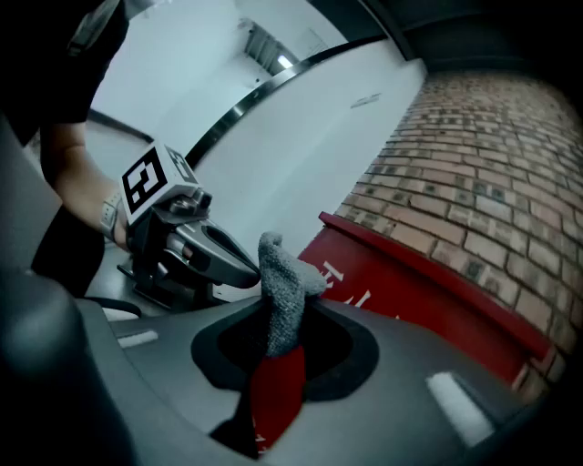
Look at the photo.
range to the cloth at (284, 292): 0.089 metres
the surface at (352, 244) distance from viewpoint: 0.192 metres
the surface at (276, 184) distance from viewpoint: 0.569 metres
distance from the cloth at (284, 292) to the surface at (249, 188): 0.526 metres
